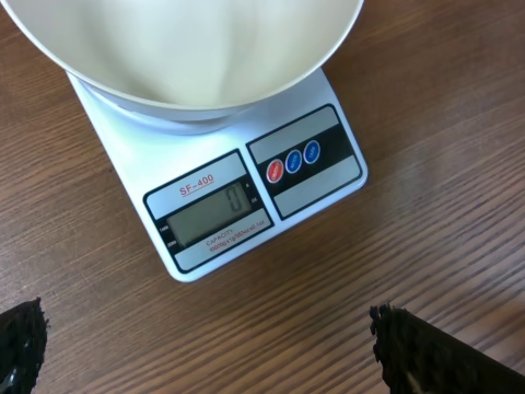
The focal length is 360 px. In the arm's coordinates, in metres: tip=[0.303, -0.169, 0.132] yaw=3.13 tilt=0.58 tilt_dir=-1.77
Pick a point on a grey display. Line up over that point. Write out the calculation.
Grey display: pixel (197, 220)
Going straight down, the gripper lands at: (191, 275)
Gap right in the image ≈ 0.003 m
Gap up in the image ≈ 0.034 m
Image right, in the arm's axes = (cos(yaw), sin(yaw)) = (cos(3.13), sin(3.13)) = (-1.000, 0.012)
Image up, in the arm's axes = (-sin(yaw), cos(yaw)) = (-0.012, -1.000)
Move = gap right × image right + gap up × image up = 0.003 × (-1.000, 0.012) + 0.034 × (-0.012, -1.000) = (-0.003, -0.034) m
Goal = tip + move = (0.303, -0.169) + (-0.003, -0.034) = (0.300, -0.203) m
Length of the move = √((-0.003)² + (-0.034)²) = 0.034 m
Lined up already (within 0.02 m)? 0.034 ≥ 0.02, so no
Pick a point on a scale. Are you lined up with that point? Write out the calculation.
Scale: pixel (225, 185)
Going straight down, the gripper lands at: (191, 275)
Gap right in the image ≈ 0.019 m
Gap up in the image ≈ 0.056 m
Image right, in the arm's axes = (cos(yaw), sin(yaw)) = (cos(3.13), sin(3.13)) = (-1.000, 0.012)
Image up, in the arm's axes = (-sin(yaw), cos(yaw)) = (-0.012, -1.000)
Move = gap right × image right + gap up × image up = 0.019 × (-1.000, 0.012) + 0.056 × (-0.012, -1.000) = (-0.020, -0.056) m
Goal = tip + move = (0.303, -0.169) + (-0.020, -0.056) = (0.283, -0.225) m
Length of the move = √((-0.020)² + (-0.056)²) = 0.059 m
Lined up (within 0.02 m)? 0.059 ≥ 0.02, so no
